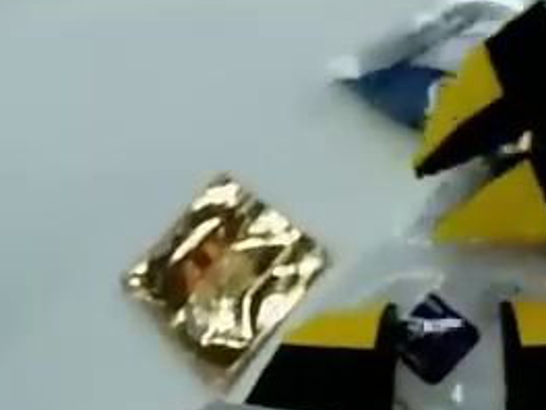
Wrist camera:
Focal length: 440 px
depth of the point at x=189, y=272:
16.4 cm
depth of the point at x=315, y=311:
14.1 cm
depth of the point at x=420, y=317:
12.7 cm
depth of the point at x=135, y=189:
19.7 cm
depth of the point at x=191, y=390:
13.9 cm
